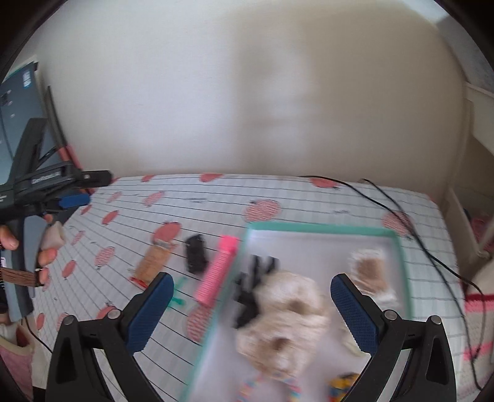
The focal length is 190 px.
(1) Does the pink hair roller @ (216, 270) stretch wider than 0.04m?
Solution: no
(2) What is the distance between the camera and the pink hair roller @ (216, 270)? Give it in m. Number only.
Solution: 0.243
